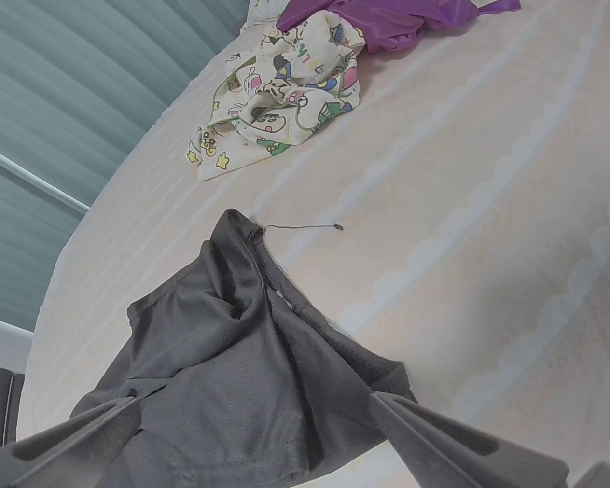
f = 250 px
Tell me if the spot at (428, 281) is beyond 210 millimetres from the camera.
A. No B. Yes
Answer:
A
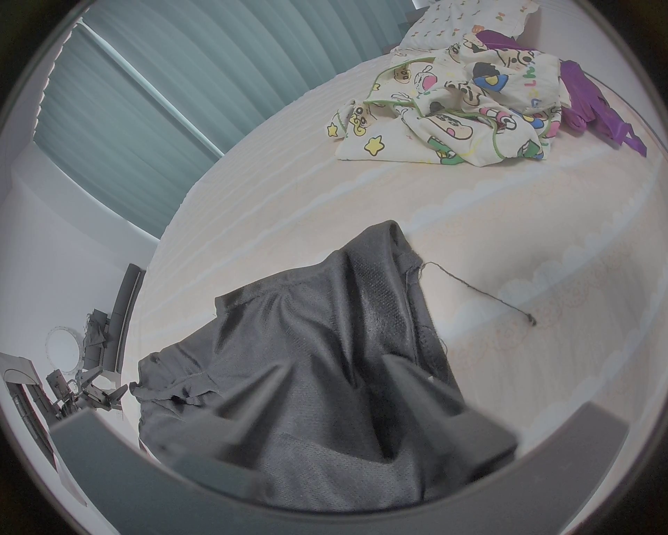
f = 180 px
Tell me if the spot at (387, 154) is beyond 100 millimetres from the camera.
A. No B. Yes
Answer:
B
